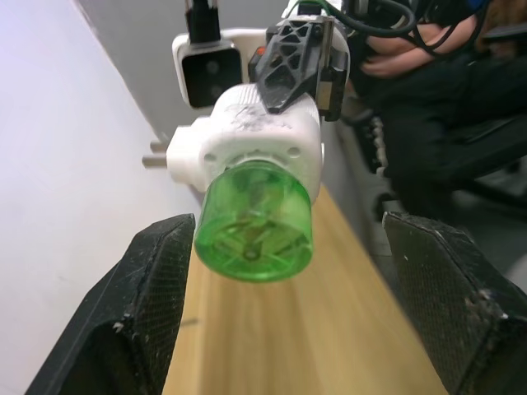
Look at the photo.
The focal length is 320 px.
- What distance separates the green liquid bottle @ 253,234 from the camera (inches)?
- 3.9 inches
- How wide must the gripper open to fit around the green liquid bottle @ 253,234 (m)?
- 0.035 meters
